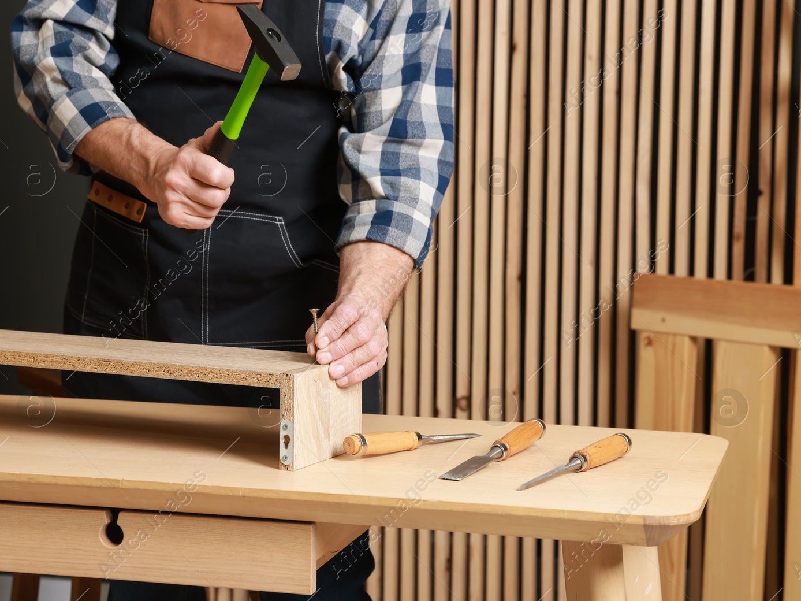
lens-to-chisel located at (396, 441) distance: 1.77 metres
